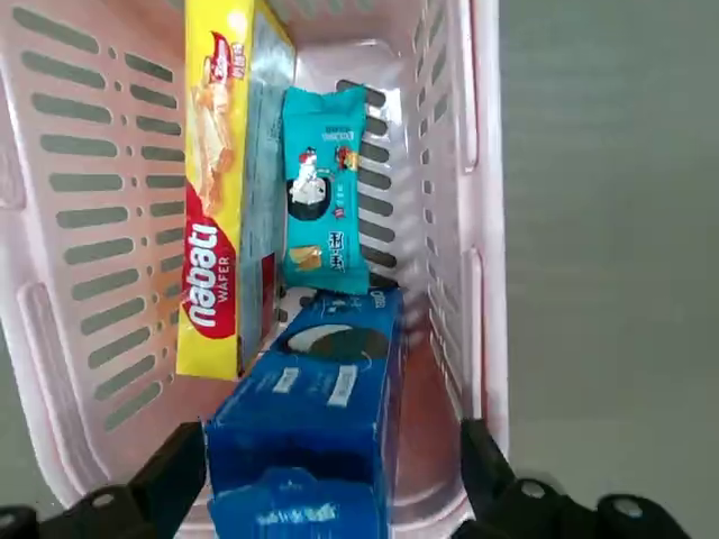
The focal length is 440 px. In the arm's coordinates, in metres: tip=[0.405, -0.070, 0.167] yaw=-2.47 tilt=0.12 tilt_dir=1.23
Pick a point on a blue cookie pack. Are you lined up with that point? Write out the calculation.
Blue cookie pack: pixel (320, 417)
Where the gripper would land: (337, 423)
Gap right in the image ≈ -0.004 m
Gap up in the image ≈ 0.007 m
Image right, in the arm's axes = (cos(yaw), sin(yaw)) = (cos(-2.47), sin(-2.47)) = (-0.783, -0.622)
Image up, in the arm's axes = (-sin(yaw), cos(yaw)) = (0.622, -0.783)
Move = gap right × image right + gap up × image up = -0.004 × (-0.783, -0.622) + 0.007 × (0.622, -0.783) = (0.007, -0.003) m
Target = tip + move = (0.405, -0.070) + (0.007, -0.003) = (0.412, -0.073) m
Distance to move = √(0.007² + (-0.003)²) = 0.008 m
Lined up (within 0.02 m)? 0.008 < 0.02, so yes
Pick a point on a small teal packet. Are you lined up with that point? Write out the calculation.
Small teal packet: pixel (324, 191)
Where the gripper would land: (337, 423)
Gap right in the image ≈ -0.026 m
Gap up in the image ≈ 0.082 m
Image right, in the arm's axes = (cos(yaw), sin(yaw)) = (cos(-2.47), sin(-2.47)) = (-0.783, -0.622)
Image up, in the arm's axes = (-sin(yaw), cos(yaw)) = (0.622, -0.783)
Move = gap right × image right + gap up × image up = -0.026 × (-0.783, -0.622) + 0.082 × (0.622, -0.783) = (0.071, -0.048) m
Target = tip + move = (0.405, -0.070) + (0.071, -0.048) = (0.476, -0.118) m
Distance to move = √(0.071² + (-0.048)²) = 0.086 m
Lined up (within 0.02 m)? 0.086 ≥ 0.02, so no
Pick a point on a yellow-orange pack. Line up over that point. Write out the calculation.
Yellow-orange pack: pixel (223, 191)
Where the gripper would land: (337, 423)
Gap right in the image ≈ -0.066 m
Gap up in the image ≈ 0.083 m
Image right, in the arm's axes = (cos(yaw), sin(yaw)) = (cos(-2.47), sin(-2.47)) = (-0.783, -0.622)
Image up, in the arm's axes = (-sin(yaw), cos(yaw)) = (0.622, -0.783)
Move = gap right × image right + gap up × image up = -0.066 × (-0.783, -0.622) + 0.083 × (0.622, -0.783) = (0.103, -0.024) m
Target = tip + move = (0.405, -0.070) + (0.103, -0.024) = (0.508, -0.094) m
Distance to move = √(0.103² + (-0.024)²) = 0.106 m
Already lined up (within 0.02 m)? 0.106 ≥ 0.02, so no
